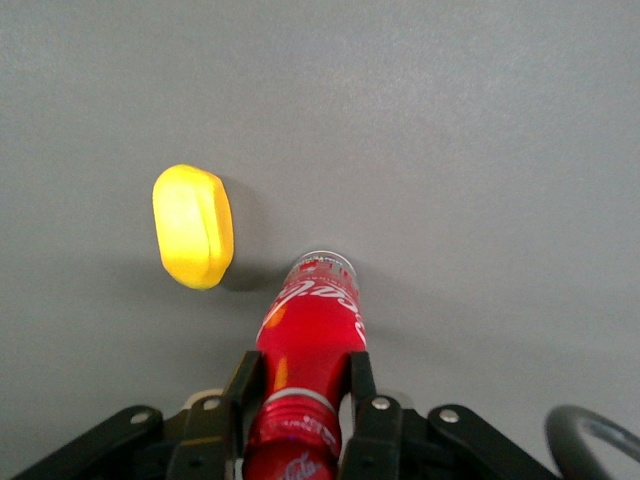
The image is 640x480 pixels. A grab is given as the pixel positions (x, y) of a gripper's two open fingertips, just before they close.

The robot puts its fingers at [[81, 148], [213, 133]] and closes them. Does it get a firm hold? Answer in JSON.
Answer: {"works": false, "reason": "misses"}

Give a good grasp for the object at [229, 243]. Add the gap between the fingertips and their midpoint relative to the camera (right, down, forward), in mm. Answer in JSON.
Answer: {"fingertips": [[187, 156], [211, 290]], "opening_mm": 90, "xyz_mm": [-82, -10, 253]}

